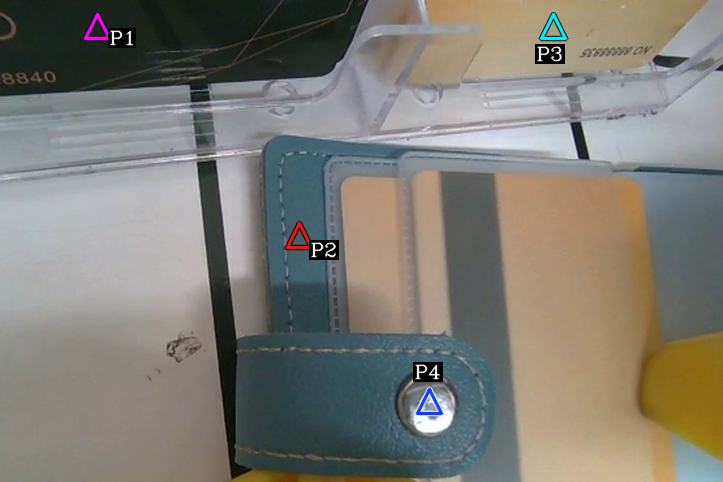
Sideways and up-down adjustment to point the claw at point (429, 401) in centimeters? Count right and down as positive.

[1.4, -2.7]

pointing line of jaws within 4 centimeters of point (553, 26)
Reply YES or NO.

NO

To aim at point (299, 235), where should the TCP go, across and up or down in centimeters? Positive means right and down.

[-0.5, -3.7]

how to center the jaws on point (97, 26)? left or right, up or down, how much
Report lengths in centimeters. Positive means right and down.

[-3.8, -7.4]

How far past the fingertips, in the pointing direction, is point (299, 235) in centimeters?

2.7

